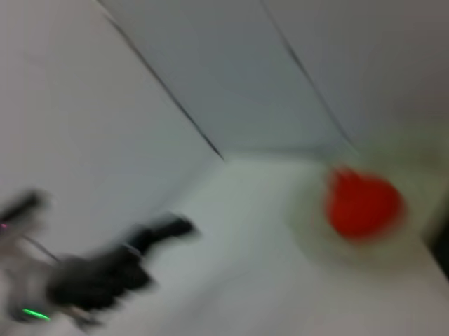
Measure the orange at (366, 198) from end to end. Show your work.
Actual span: about 7.5 cm
Endpoints: (356, 239), (372, 175)
Span in the image = sqrt((372 - 356)^2 + (239 - 175)^2) = 66 px
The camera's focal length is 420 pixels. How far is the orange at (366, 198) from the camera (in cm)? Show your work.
Depth = focal length * actual span / span in the image = 420 * 7.5 / 66 = 47.7 cm
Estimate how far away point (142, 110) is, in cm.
91.8
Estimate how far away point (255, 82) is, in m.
0.695
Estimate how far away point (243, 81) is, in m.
0.714
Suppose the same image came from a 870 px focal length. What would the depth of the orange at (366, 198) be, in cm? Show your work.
Depth = focal length * actual span / span in the image = 870 * 7.5 / 66 = 98.9 cm
